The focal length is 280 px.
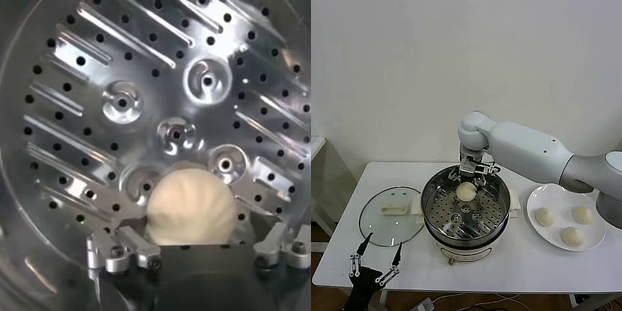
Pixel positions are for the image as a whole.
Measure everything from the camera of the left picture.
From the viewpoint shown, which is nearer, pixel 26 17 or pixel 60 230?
pixel 26 17

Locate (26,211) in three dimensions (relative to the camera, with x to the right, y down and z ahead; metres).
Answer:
(-0.103, 0.045, 0.239)

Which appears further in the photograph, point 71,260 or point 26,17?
point 71,260

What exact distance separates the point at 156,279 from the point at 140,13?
0.19 metres

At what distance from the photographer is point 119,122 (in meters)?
0.23

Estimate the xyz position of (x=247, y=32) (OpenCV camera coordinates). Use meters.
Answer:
(0.078, -0.104, 0.228)

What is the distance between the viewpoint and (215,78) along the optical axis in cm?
23.3

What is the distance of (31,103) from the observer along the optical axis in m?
0.23

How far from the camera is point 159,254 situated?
14.8cm

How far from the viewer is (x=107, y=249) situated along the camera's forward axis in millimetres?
157

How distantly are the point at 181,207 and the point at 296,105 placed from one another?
13.8cm

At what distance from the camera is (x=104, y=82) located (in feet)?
0.75

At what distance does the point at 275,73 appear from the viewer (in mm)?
233

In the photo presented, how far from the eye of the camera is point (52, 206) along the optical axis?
24.2 cm

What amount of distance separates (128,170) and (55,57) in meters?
0.10

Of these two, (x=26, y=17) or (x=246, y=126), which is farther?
(x=246, y=126)

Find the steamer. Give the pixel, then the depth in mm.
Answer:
(175, 85), 232 mm

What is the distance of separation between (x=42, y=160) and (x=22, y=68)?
0.07 metres
